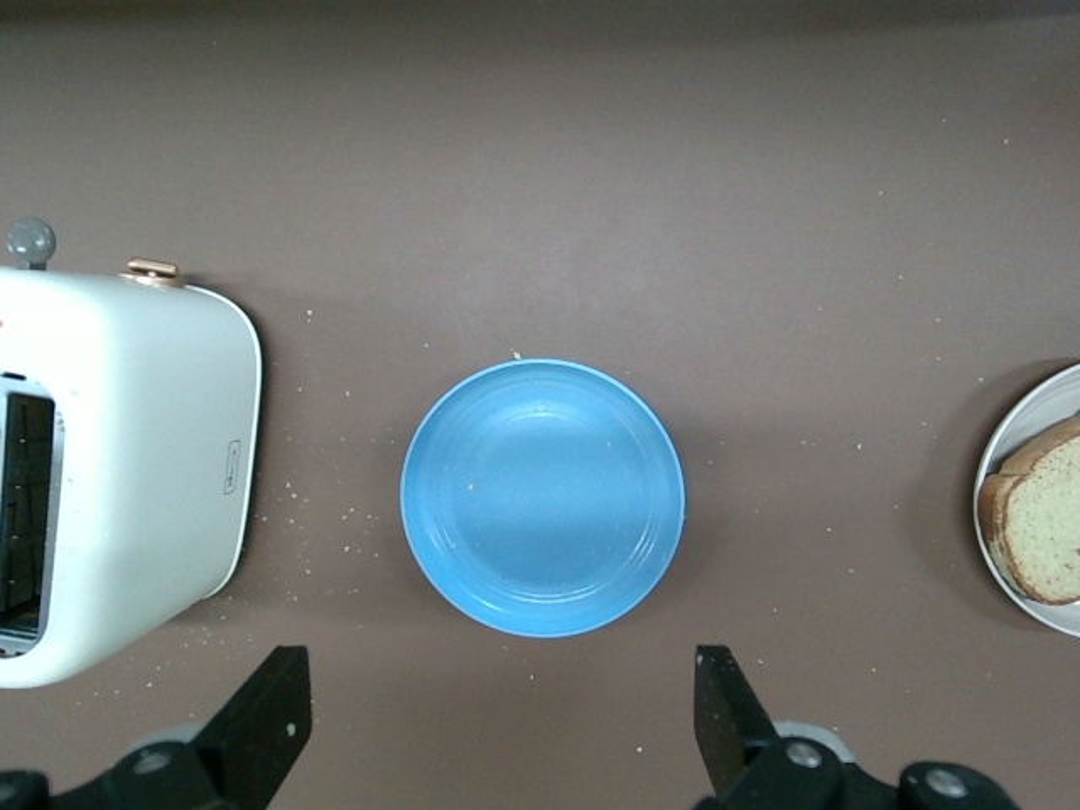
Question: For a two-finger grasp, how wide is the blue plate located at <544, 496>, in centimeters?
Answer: Looks like 19.8 cm.

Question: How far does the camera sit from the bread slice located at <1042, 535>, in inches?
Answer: About 16.8 in from the camera.

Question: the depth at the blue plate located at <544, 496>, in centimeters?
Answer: Around 47.2 cm.

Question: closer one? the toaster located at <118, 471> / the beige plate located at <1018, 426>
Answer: Going with the toaster.

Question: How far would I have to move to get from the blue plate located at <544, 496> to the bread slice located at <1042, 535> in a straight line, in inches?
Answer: They're about 13.1 in apart.

